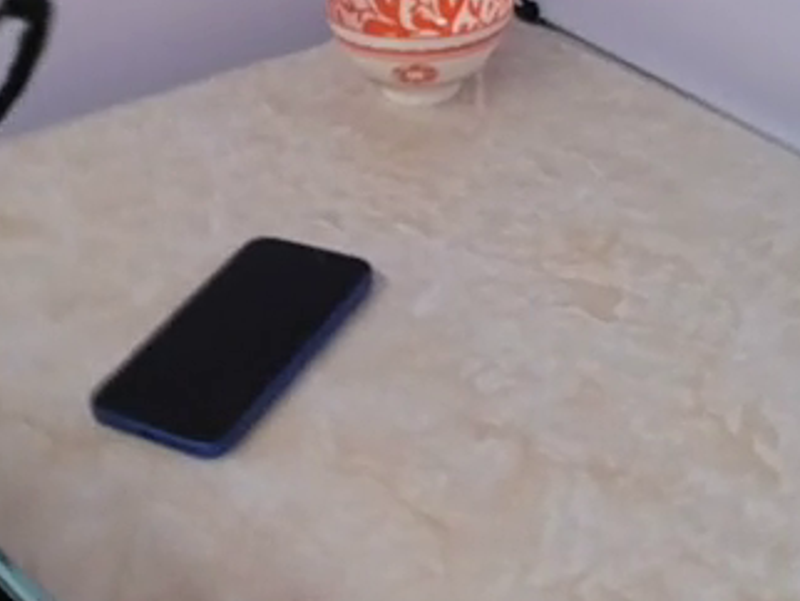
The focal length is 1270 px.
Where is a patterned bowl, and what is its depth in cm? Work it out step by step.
Position in the image: (421, 26)
Endpoints: (336, 36), (503, 36)
Span in the image = 503 - 336 = 167 px
Real span ~ 9.9 cm
Distance = focal length * real span / span in the image = 1270 * 9.9 / 167 = 75.3 cm
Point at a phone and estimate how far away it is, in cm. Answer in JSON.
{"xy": [227, 353], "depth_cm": 55.7}
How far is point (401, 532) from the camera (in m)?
0.473
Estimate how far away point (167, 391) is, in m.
0.538
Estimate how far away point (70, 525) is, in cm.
48.5
